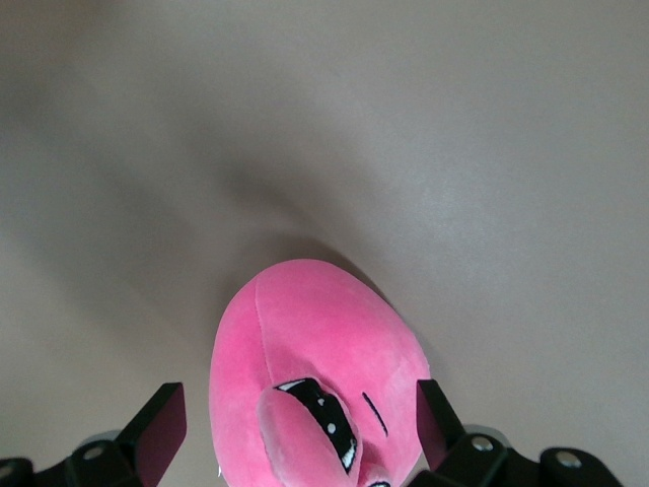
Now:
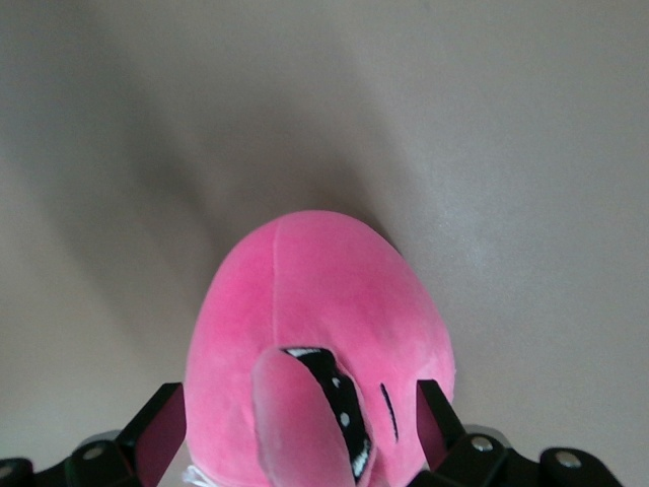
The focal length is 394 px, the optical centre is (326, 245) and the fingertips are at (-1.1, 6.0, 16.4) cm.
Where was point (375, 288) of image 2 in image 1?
[342, 319]
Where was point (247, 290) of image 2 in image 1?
[242, 344]
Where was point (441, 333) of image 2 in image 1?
[407, 338]
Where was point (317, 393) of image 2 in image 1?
[305, 414]
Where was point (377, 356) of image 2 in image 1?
[354, 372]
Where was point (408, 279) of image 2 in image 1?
[369, 303]
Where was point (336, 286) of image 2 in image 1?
[310, 326]
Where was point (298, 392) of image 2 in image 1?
[290, 416]
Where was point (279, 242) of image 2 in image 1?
[259, 300]
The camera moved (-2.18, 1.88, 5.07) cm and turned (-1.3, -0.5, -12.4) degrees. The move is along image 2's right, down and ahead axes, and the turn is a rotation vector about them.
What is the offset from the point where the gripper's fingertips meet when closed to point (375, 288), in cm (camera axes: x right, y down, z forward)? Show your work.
Same point in image 1: (342, 319)
Lens distortion: small
Without the rotation = (342, 319) rotated by (1.3, 0.5, 12.4) degrees = (330, 312)
Disparity in x = 330 - 375 = -45 px
Pixels from centre = 330 - 326 = 4 px
Depth = (focal length * move right - pixels from centre * move ahead) / disparity = (394 * (-2.18) - 4 * 5.07) / (-45) = (-858.92 - 20.28) / (-45) = -879.2 / (-45) = 19.5 cm
Right of the camera = (x - centre x) * depth / focal length = (375 - 326) * 19.5 / 394 = 2.4 cm
Down from the camera = (y - centre y) * depth / focal length = (288 - 245) * 19.5 / 394 = 2.1 cm
From the fingertips = (right, down, depth) - fingertips = (2.4, 2.1, 19.5) - (-1.1, 6.0, 16.4) = (3.5, -3.9, 3.1) cm
If I closed now, would that point be between the fingertips? no
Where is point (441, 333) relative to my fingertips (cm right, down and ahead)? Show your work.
Same point in image 1: (407, 338)
Lens distortion: small
Without the rotation = (407, 338) rotated by (1.3, 0.5, 12.4) degrees = (389, 344)
Disparity in x = 389 - 441 = -52 px
Pixels from centre = 389 - 326 = 63 px
Depth = (focal length * move right - pixels from centre * move ahead) / disparity = (394 * (-2.18) - 63 * 5.07) / (-52) = (-858.92 - 319.41) / (-52) = -1178.33 / (-52) = 22.7 cm
Right of the camera = (x - centre x) * depth / focal length = (441 - 326) * 22.7 / 394 = 6.6 cm
Down from the camera = (y - centre y) * depth / focal length = (333 - 245) * 22.7 / 394 = 5.1 cm
From the fingertips = (right, down, depth) - fingertips = (6.6, 5.1, 22.7) - (-1.1, 6.0, 16.4) = (7.7, -0.9, 6.3) cm
If I closed now, would that point be between the fingertips? no
